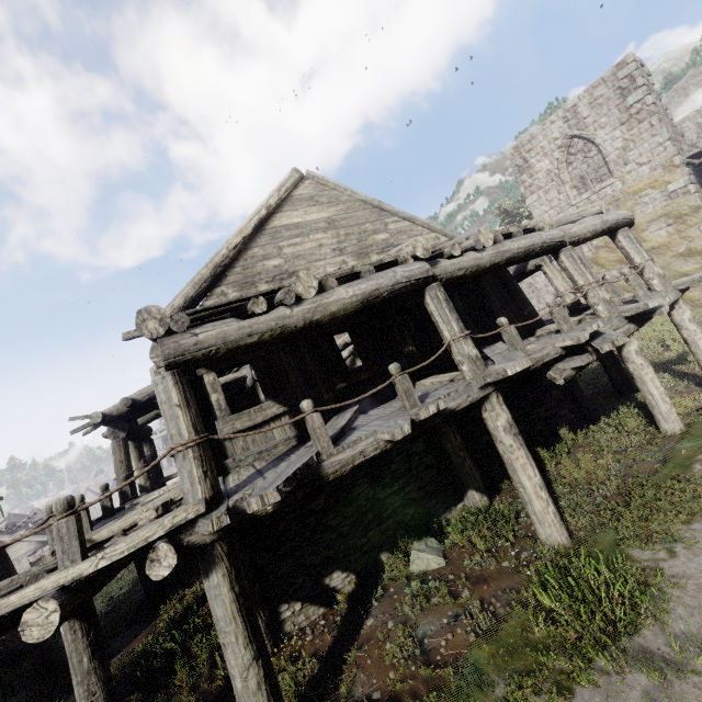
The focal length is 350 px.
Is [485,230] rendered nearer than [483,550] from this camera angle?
No

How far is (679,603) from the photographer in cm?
367

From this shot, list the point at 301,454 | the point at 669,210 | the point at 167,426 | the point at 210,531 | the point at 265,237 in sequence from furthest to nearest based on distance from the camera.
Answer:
the point at 669,210 > the point at 265,237 > the point at 301,454 > the point at 167,426 > the point at 210,531

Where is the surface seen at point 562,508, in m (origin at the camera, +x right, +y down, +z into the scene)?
(3.74, 2.79, 6.21)

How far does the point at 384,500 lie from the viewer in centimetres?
702

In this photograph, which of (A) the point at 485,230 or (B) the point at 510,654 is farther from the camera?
(A) the point at 485,230

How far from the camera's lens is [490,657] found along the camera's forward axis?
402 centimetres

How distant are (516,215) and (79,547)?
31.6 meters

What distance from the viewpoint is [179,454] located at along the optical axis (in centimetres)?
425

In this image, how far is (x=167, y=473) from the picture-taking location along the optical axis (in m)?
45.7

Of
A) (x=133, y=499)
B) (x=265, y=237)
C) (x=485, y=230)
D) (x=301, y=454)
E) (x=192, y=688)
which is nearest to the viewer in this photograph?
(x=301, y=454)

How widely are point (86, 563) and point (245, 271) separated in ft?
19.2

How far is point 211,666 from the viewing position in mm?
5957

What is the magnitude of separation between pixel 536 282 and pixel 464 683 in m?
22.0

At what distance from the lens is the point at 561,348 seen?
682 centimetres

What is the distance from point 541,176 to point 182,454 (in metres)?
21.7

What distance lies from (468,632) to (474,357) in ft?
12.6

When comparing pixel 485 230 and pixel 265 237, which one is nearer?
pixel 485 230

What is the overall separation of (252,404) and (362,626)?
16.3 meters

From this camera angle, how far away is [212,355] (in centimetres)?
480

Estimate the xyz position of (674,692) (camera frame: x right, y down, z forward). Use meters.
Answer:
(2.66, 2.82, 2.89)

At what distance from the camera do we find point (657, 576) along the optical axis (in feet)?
12.9

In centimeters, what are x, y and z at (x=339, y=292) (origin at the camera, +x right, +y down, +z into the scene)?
(-19, -95, 566)
